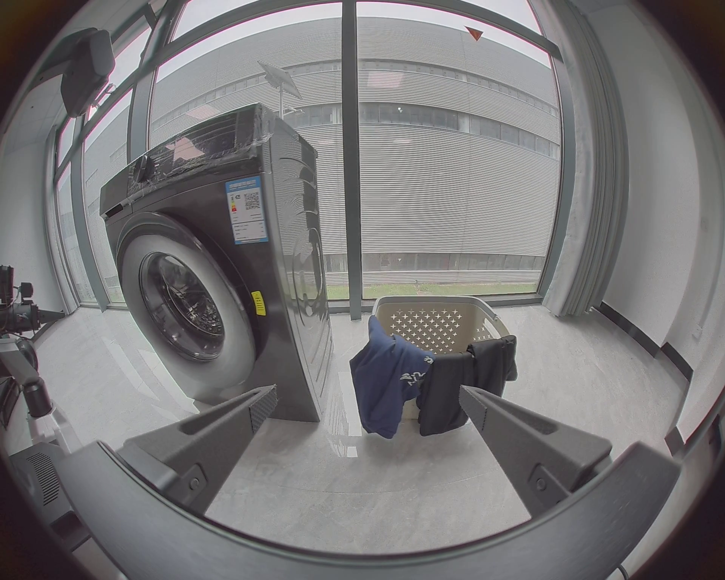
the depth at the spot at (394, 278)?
1223 millimetres
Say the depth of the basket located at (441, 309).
664 millimetres
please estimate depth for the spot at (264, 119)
233 millimetres
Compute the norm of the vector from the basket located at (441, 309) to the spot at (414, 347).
293 millimetres
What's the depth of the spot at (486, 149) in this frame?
876 millimetres
